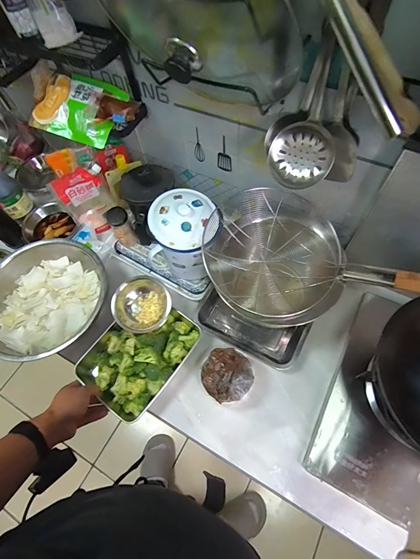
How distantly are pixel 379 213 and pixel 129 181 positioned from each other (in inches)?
22.83

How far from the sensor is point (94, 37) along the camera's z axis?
0.613 metres

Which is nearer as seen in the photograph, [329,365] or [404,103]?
[404,103]

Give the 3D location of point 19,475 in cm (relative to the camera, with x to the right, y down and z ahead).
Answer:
(-28.1, 29.1, 44.3)

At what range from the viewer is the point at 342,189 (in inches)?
24.22

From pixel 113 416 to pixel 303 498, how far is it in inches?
38.06

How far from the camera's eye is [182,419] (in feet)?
2.153

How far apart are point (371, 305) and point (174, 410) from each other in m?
0.529

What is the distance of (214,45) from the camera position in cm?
51.6

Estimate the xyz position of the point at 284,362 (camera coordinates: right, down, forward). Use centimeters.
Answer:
(16.3, 18.3, 65.6)

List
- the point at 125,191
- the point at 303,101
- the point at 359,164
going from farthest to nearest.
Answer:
the point at 125,191 → the point at 359,164 → the point at 303,101

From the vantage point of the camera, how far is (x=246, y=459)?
1.987 ft

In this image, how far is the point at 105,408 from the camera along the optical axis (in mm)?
629

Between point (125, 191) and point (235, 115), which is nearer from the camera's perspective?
point (235, 115)

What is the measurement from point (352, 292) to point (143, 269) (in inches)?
22.13

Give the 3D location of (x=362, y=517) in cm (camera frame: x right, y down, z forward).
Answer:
(27.9, 43.7, 54.8)

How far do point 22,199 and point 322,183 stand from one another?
820 mm

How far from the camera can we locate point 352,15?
0.341 metres

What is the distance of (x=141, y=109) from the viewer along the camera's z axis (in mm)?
684

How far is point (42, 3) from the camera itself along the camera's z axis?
1.750 feet

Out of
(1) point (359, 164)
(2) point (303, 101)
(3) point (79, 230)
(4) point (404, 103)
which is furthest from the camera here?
(3) point (79, 230)

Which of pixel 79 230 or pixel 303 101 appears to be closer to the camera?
pixel 303 101

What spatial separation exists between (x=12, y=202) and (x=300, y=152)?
2.582ft
